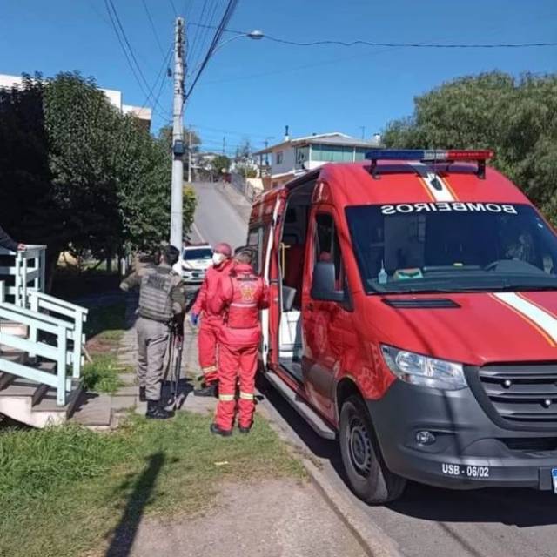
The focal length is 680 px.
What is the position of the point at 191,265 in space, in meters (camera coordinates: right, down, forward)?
(-3.63, -0.56, 28.31)

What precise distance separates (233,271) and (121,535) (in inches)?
114

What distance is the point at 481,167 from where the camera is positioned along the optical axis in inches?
227

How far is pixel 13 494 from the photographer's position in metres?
4.56

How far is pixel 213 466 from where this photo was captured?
209 inches

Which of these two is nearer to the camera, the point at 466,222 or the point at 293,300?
the point at 466,222

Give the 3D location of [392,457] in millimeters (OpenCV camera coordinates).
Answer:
(681, 1064, 4055)

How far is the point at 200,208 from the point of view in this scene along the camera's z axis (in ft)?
197

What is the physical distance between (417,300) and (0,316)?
3.70 m

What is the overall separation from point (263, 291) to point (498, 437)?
302 cm

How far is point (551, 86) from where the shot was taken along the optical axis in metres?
16.9

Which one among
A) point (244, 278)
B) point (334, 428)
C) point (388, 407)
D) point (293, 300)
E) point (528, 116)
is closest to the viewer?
point (388, 407)

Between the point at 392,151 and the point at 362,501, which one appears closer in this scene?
the point at 362,501

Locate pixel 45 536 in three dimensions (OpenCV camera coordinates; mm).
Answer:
(-1366, 1514, 4000)

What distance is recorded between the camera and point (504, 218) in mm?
5379

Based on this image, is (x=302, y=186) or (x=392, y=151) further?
(x=302, y=186)

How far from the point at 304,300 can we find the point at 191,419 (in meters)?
1.85

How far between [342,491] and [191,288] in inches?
853

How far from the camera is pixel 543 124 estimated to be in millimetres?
16641

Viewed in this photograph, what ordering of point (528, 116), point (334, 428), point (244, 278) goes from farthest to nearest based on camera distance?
point (528, 116)
point (244, 278)
point (334, 428)

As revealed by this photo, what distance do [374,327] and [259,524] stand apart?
4.68ft

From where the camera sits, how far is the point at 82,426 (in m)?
6.10

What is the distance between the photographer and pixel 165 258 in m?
7.02
